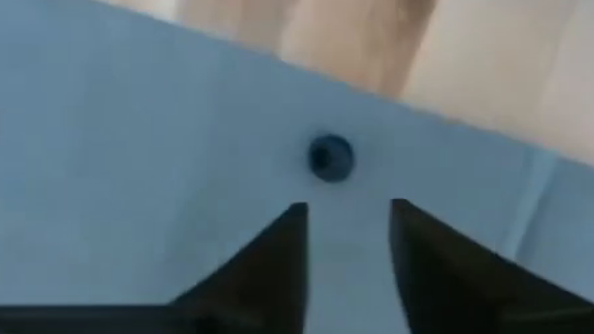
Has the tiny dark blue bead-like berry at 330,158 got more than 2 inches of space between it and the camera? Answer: Yes.
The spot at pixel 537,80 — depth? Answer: I'd estimate 5.7 inches.
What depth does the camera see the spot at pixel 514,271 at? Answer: 2.7 inches, roughly.
